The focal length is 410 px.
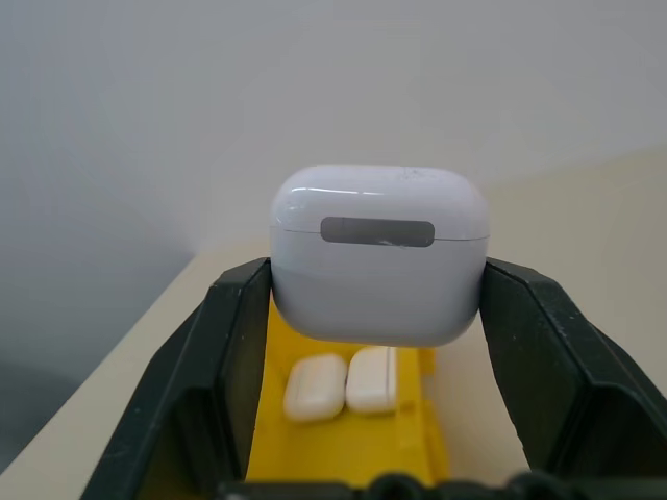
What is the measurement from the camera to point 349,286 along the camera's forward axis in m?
0.092

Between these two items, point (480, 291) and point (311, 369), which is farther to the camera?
point (311, 369)

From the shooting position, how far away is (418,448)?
0.495ft

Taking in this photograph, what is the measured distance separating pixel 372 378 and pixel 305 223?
0.615ft

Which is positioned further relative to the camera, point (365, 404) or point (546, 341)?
point (365, 404)

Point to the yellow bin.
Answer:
(354, 443)

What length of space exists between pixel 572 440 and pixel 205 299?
65 mm

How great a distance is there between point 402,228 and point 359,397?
0.617 ft

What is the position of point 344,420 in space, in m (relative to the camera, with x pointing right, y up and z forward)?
(0.007, -0.109, 0.263)

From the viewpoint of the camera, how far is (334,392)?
10.40 inches

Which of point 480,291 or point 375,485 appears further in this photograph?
point 480,291

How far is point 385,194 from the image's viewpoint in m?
0.087

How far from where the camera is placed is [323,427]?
0.867 ft

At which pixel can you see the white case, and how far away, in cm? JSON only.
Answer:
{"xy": [378, 265], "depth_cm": 8.9}

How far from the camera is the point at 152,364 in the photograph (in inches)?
2.54

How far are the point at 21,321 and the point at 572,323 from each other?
3.408ft

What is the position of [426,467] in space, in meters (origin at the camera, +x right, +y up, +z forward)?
(0.034, -0.079, 0.149)

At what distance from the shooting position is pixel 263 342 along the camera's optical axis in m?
0.090

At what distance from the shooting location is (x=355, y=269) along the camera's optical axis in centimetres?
9.0
